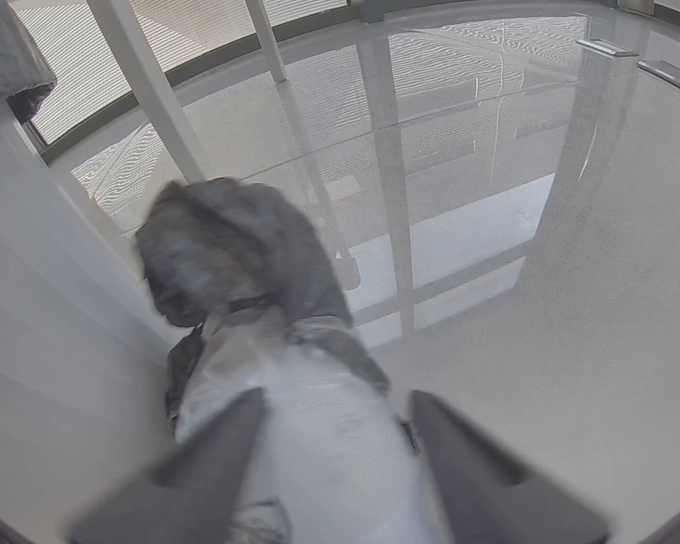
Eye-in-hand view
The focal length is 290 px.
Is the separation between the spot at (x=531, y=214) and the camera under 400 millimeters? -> Yes.
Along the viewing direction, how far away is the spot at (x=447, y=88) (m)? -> The spot at (x=447, y=88) sits about 0.330 meters away.
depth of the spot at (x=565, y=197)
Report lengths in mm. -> Estimated at 181 millimeters.
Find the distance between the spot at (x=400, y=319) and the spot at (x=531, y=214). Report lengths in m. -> Around 0.123 meters, point to point.
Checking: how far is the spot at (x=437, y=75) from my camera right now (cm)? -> Approximately 36.6 centimeters.
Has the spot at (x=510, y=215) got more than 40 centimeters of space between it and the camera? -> No.
